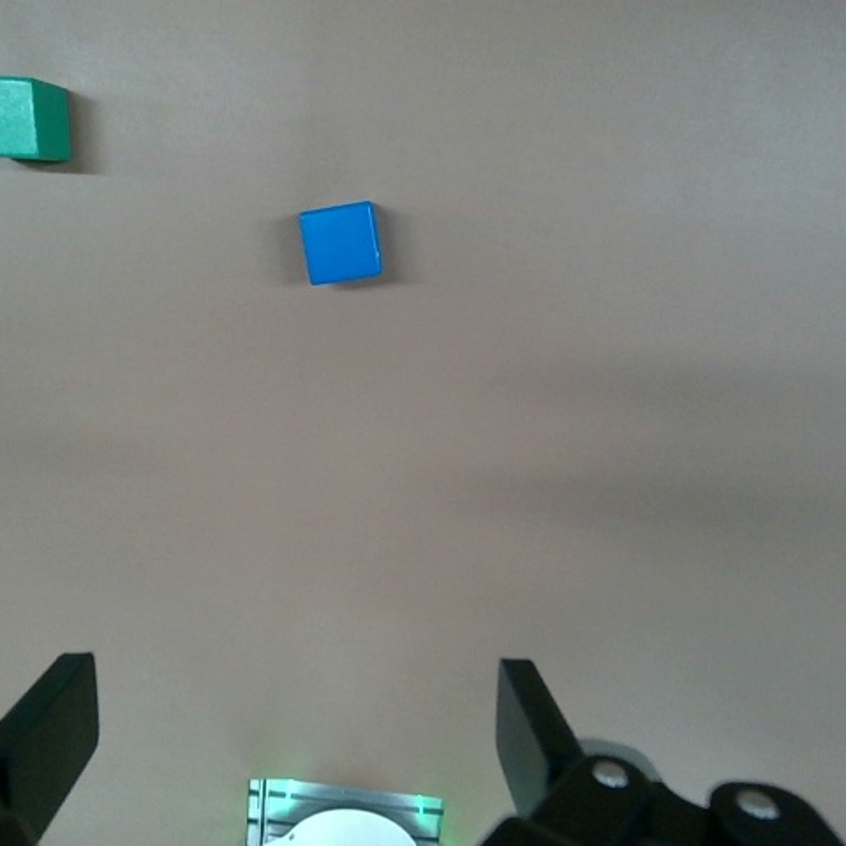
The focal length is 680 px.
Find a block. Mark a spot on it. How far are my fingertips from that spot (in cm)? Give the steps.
Where the fingertips would meet: pixel (305, 674), depth: about 16.4 cm
Block: pixel (18, 118), depth: about 44.5 cm
Ahead = object depth - fingertip depth = 44.5 - 16.4 = 28.1 cm
Right of the fingertips: about -20.7 cm
Down from the fingertips: about -26.2 cm
Straight-line distance = sqrt(ahead^2 + right^2 + down^2) = sqrt(28.1^2 + (-20.7)^2 + (-26.2)^2) = 43.6 cm
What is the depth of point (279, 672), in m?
0.637
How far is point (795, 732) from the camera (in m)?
0.628
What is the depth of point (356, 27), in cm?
46.3
